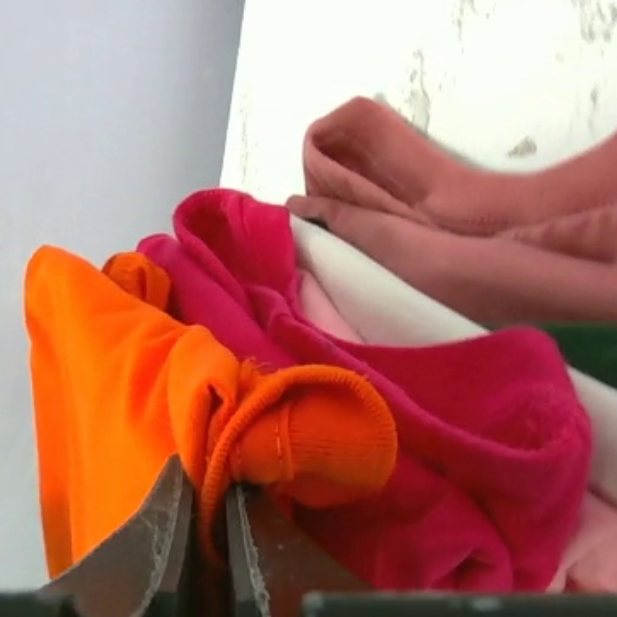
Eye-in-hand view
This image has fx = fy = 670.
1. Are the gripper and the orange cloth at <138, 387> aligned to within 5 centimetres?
Yes.
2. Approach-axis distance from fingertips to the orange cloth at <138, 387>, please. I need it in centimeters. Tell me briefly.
Still 3.0 centimetres.
